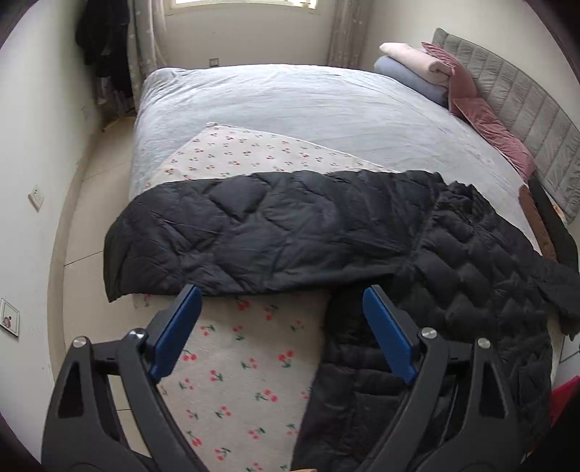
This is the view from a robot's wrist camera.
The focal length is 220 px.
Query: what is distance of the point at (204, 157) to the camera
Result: about 32.8cm
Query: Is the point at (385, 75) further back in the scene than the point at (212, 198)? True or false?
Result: true
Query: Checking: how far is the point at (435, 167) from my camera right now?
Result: about 43.2cm
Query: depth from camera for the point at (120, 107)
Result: about 118.4cm
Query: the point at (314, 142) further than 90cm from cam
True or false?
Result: false
